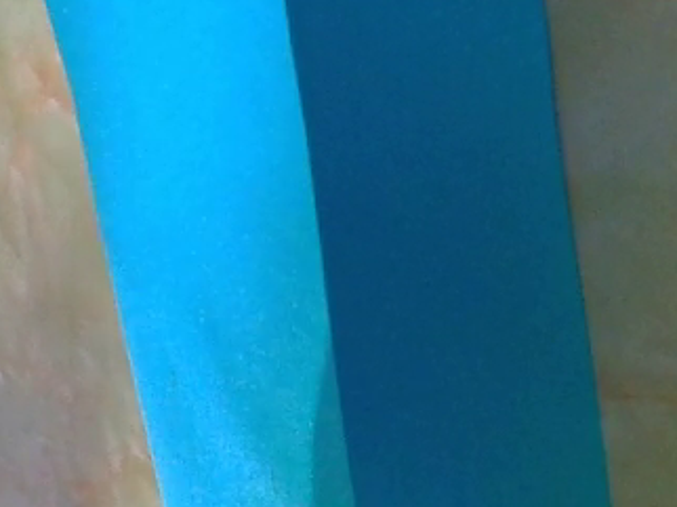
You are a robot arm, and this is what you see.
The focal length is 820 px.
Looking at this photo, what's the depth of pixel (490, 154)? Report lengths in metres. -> 0.083 m
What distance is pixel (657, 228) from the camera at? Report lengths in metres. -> 0.078 m
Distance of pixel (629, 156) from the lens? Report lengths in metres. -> 0.077 m
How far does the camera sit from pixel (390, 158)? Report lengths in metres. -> 0.087 m
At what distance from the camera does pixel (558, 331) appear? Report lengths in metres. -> 0.087 m
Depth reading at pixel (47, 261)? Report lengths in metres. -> 0.195 m
